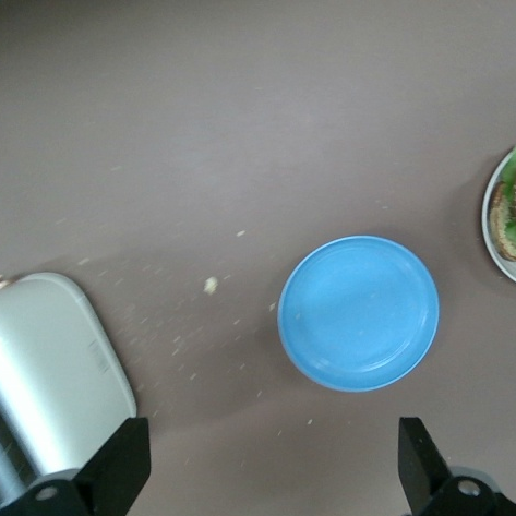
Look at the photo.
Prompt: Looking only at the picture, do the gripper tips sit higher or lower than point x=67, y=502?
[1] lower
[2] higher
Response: 2

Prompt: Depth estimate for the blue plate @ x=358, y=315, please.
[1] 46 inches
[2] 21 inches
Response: 2

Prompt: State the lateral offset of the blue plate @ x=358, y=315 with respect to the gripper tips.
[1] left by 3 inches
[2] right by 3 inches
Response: 2

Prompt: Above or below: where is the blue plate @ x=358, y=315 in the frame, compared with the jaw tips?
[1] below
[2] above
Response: 2

